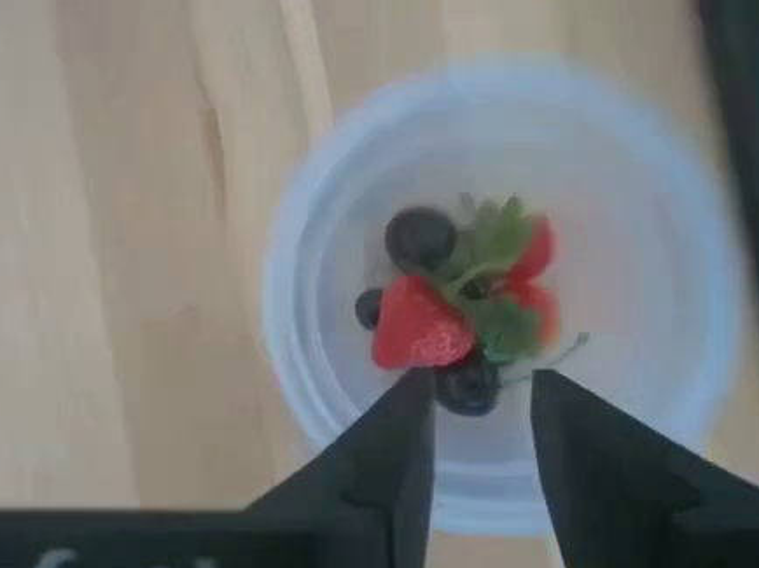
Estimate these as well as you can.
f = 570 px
Q1. fingertips to the red strawberry at (425, 336) under 2 cm? Answer yes or no.
A1. no

